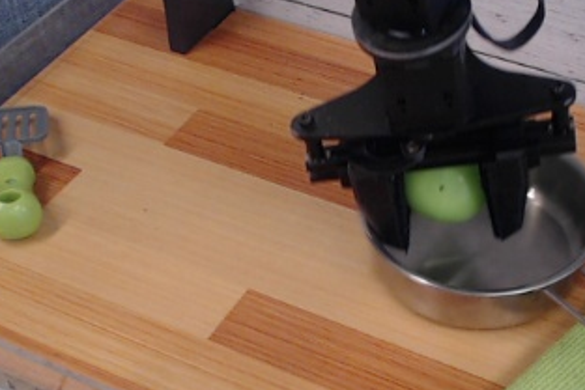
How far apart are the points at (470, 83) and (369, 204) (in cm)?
5.9
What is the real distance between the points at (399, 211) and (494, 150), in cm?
5.0
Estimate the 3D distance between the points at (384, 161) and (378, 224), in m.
0.030
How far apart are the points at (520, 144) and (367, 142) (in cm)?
5.6
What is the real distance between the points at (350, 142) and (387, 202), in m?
0.027
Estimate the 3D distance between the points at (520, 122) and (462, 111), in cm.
2.8
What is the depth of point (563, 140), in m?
0.415
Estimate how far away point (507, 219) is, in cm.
43.7
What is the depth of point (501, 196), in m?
0.425
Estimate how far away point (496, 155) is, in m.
0.412
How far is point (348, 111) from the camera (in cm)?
41.3
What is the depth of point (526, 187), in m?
0.422
